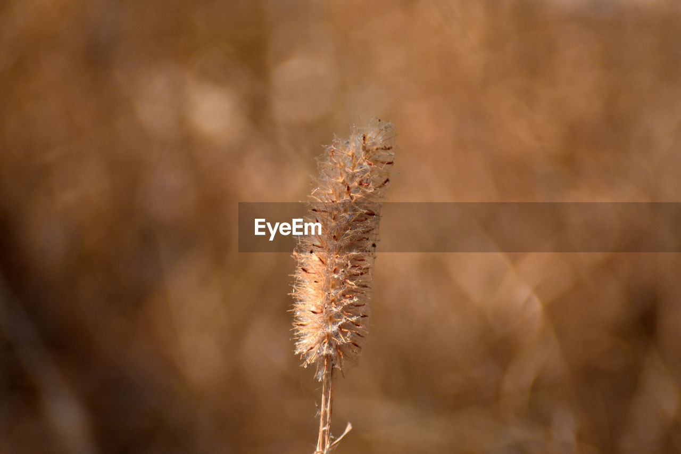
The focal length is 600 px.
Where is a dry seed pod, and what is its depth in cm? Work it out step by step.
Pixel: (340, 247)
Endpoints: (318, 378), (371, 120)
Size in pixels = √((371 - 318)² + (378 - 120)²) = 263 px
True size ≈ 5.1 cm
Distance from the camera = focal length × true size / size in pixels = 600 × 5.1 / 263 = 11.6 cm
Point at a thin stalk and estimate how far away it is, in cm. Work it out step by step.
Pixel: (325, 407)
Endpoints: (323, 453), (328, 356)
Size in pixels = √((328 - 323)² + (453 - 356)²) = 97 px
True size ≈ 1.9 cm
Distance from the camera = focal length × true size / size in pixels = 600 × 1.9 / 97 = 11.8 cm
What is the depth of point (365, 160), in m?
0.114
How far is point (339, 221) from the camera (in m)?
0.114
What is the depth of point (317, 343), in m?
0.115
